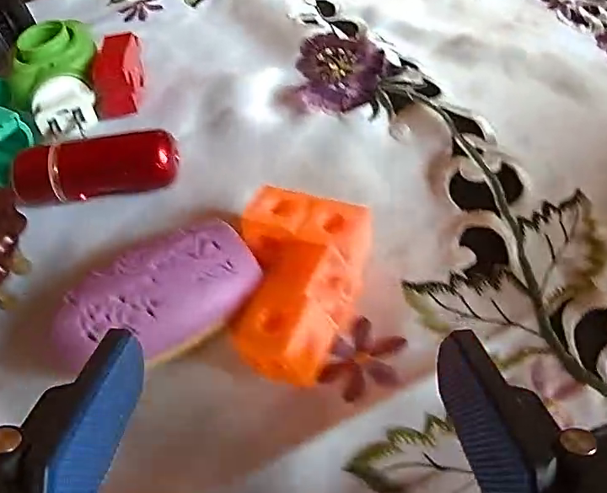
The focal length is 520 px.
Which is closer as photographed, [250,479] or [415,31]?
[250,479]

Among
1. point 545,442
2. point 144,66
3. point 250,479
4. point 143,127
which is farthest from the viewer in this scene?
point 144,66

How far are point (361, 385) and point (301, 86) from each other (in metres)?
0.149

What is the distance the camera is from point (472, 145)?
8.17 inches

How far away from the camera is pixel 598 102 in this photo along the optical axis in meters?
0.224

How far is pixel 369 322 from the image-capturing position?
165mm

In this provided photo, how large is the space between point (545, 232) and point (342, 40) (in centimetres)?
14.3

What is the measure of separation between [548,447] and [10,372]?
6.48 inches

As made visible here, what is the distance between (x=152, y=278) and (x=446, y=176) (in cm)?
11.9

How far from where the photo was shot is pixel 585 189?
19.2cm

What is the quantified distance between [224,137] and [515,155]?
12.6cm

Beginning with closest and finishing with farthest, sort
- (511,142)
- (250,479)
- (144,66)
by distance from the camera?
(250,479)
(511,142)
(144,66)

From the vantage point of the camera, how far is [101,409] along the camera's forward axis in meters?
0.089

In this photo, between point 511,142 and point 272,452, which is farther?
point 511,142

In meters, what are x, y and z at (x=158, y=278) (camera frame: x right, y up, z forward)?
(-0.043, -0.010, 0.149)

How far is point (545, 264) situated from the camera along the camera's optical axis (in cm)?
17.2

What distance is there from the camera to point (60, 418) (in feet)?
0.261

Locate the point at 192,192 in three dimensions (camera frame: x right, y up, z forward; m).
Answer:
(-0.045, 0.021, 0.206)

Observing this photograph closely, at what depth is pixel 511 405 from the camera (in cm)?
8.8

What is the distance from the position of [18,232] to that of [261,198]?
88mm

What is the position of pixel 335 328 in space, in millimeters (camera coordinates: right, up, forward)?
(10, -25, 154)

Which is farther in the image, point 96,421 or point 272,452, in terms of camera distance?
point 272,452

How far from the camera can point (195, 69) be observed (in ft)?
0.840
